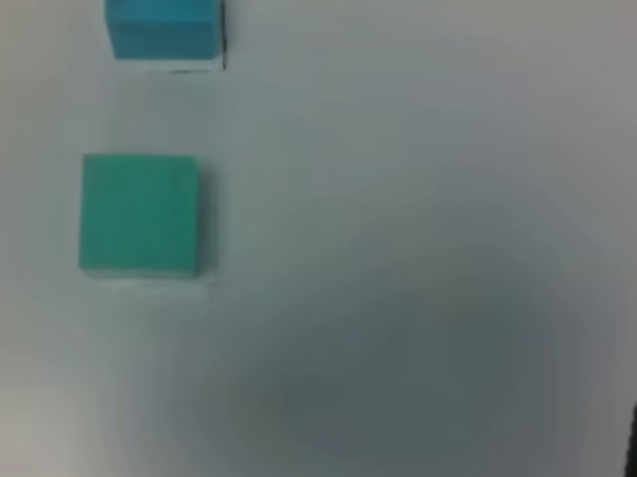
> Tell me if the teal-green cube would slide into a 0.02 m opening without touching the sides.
no
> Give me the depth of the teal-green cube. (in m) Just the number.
0.296
